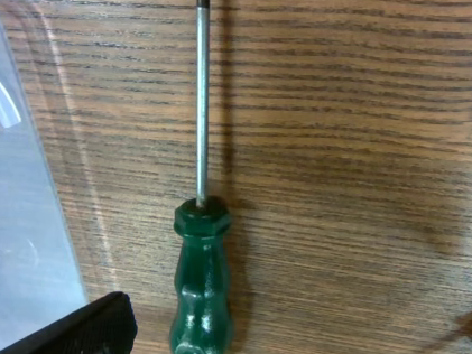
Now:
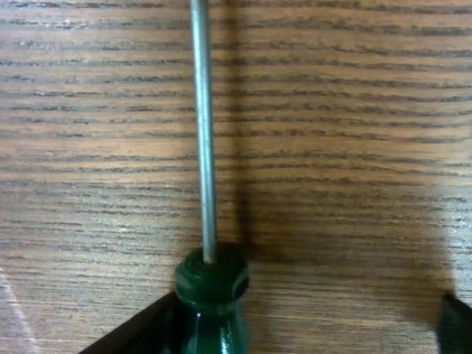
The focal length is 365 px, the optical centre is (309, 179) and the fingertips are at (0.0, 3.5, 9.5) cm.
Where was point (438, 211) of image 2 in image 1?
[441, 182]
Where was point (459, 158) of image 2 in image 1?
[459, 138]
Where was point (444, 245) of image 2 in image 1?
[445, 213]
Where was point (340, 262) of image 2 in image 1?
[358, 221]
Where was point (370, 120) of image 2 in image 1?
[387, 102]
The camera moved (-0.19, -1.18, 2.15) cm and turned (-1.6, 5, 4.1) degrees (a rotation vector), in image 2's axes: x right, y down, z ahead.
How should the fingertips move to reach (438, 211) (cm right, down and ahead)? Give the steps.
In image 1: (441, 182)
Lens distortion: small
With the camera's turn undone = (441, 182) rotated by (1.6, -5, -4.1) degrees = (406, 164)
Shift in y = 164 − 211 = -47 px
Pixels from centre = 164 − 179 = -15 px
Depth = (focal length × move down − pixels from centre × move ahead) / shift = (365 × (-1.18) − (-15) × 2.15) / (-47) = (-430.7 − (-32.25)) / (-47) = -398.45 / (-47) = 8.5 cm
Right of the camera = (x − centre x) × depth / focal length = (438 − 309) × 8.5 / 365 = 3.0 cm
Down from the camera = (y − centre y) × depth / focal length = (211 − 179) × 8.5 / 365 = 0.7 cm
Offset = (right, down, depth) − fingertips = (3.0, 0.7, 8.5) − (0.0, 3.5, 9.5) = (3.0, -2.8, -1.0) cm
Between the fingers? no
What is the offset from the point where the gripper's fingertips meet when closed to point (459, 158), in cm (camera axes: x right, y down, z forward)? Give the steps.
In image 1: (459, 138)
Lens distortion: small
With the camera's turn undone = (459, 138) rotated by (1.6, -5, -4.1) degrees = (420, 120)
Shift in x = 420 − 459 = -39 px
Pixels from centre = 420 − 309 = 111 px
Depth = (focal length × move right − pixels from centre × move ahead) / shift = (365 × (-0.19) − 111 × 2.15) / (-39) = (-69.35 − 238.65) / (-39) = -308 / (-39) = 7.9 cm
Right of the camera = (x − centre x) × depth / focal length = (459 − 309) × 7.9 / 365 = 3.2 cm
Down from the camera = (y − centre y) × depth / focal length = (158 − 179) × 7.9 / 365 = -0.5 cm
Offset = (right, down, depth) − fingertips = (3.2, -0.5, 7.9) − (0.0, 3.5, 9.5) = (3.2, -4.0, -1.6) cm
Between the fingers? no
